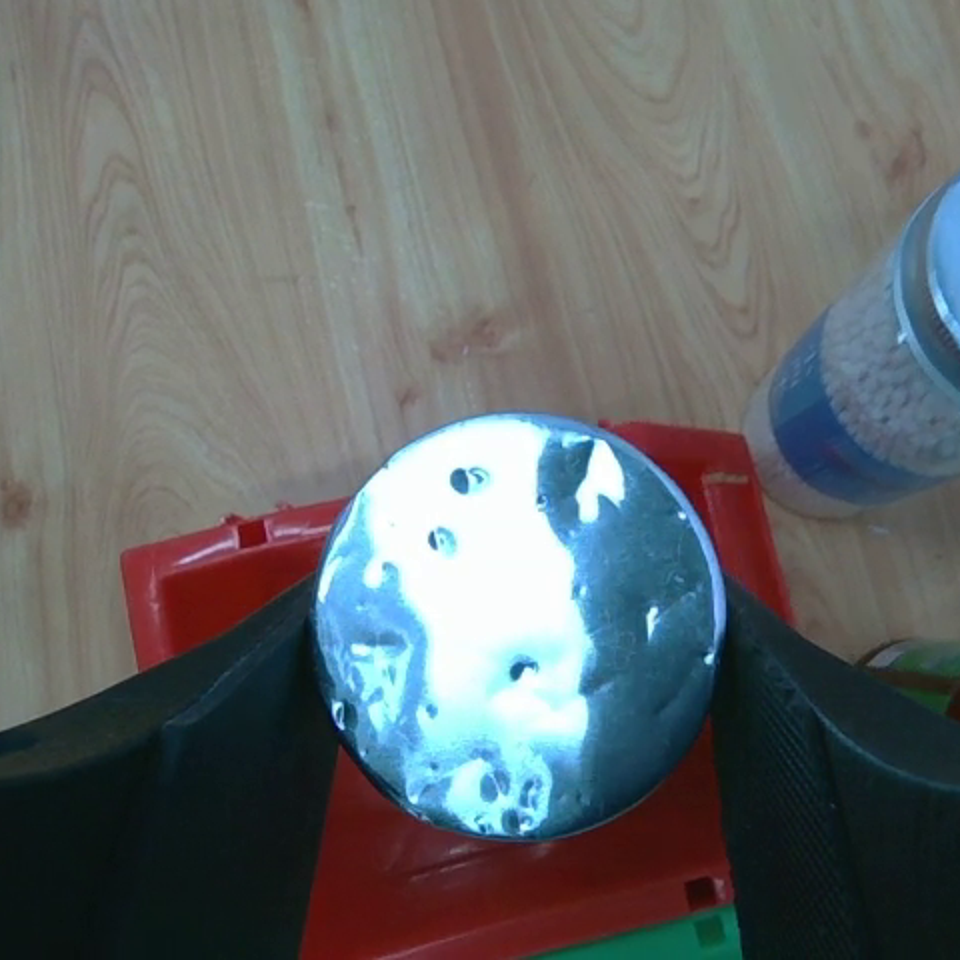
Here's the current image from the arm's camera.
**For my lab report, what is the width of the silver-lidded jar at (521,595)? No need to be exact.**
It's about 5 cm across.

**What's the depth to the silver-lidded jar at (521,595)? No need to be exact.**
I'd estimate 11 cm.

